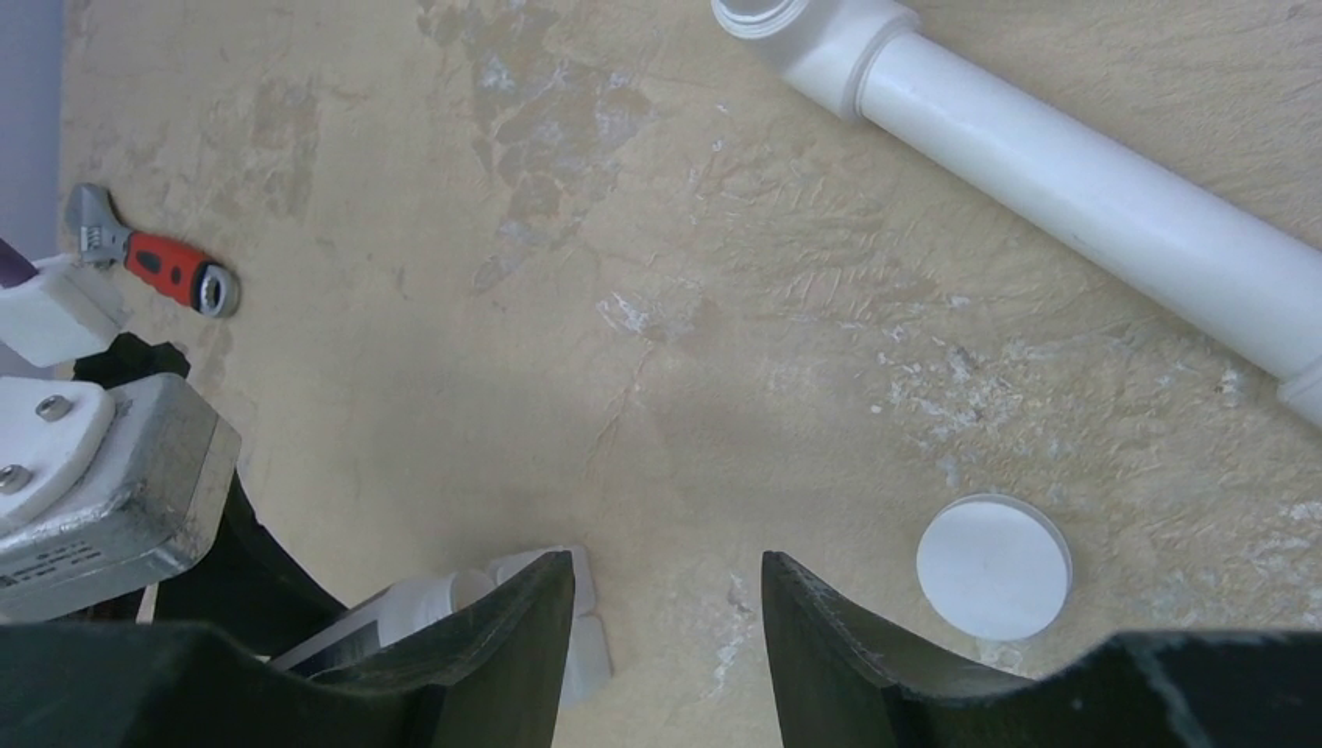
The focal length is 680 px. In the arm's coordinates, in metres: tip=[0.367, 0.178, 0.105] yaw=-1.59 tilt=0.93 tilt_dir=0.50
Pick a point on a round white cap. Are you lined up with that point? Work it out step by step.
Round white cap: at (993, 552)
Spot straight below the gripper: (817, 497)
Error right in the picture ~ 0.055 m
Error up in the picture ~ -0.010 m
Picture right, in the arm's axes = (cos(yaw), sin(yaw)) = (cos(-1.59), sin(-1.59)) = (-0.019, -1.000)
Picture up, in the arm's axes = (-sin(yaw), cos(yaw)) = (1.000, -0.019)
Move = error right * picture right + error up * picture up = 0.055 * (-0.019, -1.000) + (-0.010) * (1.000, -0.019) = (-0.011, -0.055) m
New position = tip + move = (0.367, 0.178) + (-0.011, -0.055) = (0.356, 0.123) m
Distance to move = sqrt((-0.011)**2 + (-0.055)**2) = 0.056 m
Lined up (within 0.02 m)? 0.056 >= 0.02, so no
